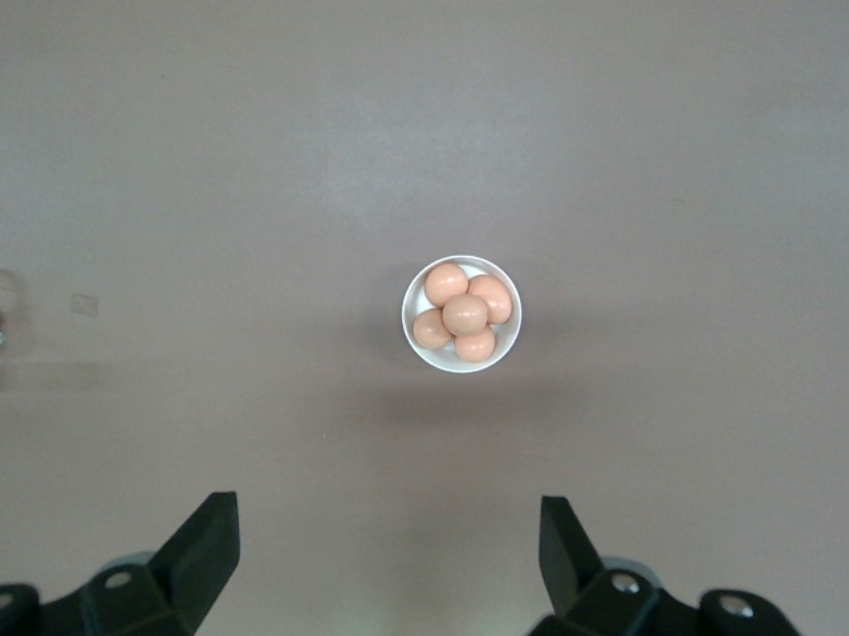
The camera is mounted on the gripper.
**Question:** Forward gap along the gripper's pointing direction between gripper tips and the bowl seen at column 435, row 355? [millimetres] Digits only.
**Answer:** 373

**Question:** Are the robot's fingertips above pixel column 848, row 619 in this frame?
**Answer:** Yes.

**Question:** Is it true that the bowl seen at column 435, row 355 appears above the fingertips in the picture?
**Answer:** Yes.

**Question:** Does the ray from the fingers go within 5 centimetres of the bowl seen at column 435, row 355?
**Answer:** Yes.

